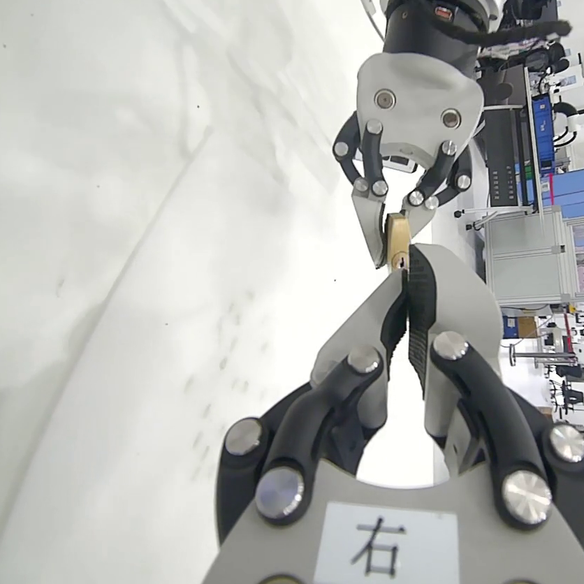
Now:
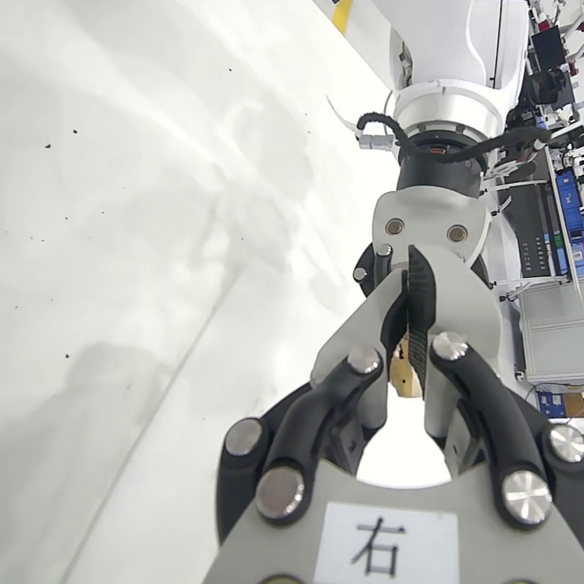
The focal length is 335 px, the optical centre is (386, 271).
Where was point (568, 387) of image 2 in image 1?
[523, 311]
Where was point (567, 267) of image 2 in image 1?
[534, 197]
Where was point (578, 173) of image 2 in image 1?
[554, 101]
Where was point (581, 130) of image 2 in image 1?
[562, 53]
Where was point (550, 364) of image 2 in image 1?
[509, 290]
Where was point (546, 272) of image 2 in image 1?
[514, 202]
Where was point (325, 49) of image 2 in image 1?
out of view
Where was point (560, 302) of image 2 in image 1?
[524, 232]
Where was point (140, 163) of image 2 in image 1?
out of view
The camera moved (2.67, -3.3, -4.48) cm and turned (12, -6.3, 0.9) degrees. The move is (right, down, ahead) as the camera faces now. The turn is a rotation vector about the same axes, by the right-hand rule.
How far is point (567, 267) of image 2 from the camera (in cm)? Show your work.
Match in image 1: (534, 197)
Lens distortion: small
With the camera's turn undone = (534, 197) rotated by (-12, 6.3, -0.9) degrees = (575, 264)
Shift in x = 575 - 567 = 8 px, too small to triangulate
Depth by eye: about 275.9 cm
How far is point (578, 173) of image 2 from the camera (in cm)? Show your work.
Match in image 1: (554, 101)
Lens distortion: small
With the camera's turn undone = (554, 101) rotated by (-12, 6.3, -0.9) degrees = (585, 172)
Shift in x = 585 - 578 = 7 px, too small to triangulate
Depth by eye: about 373.5 cm
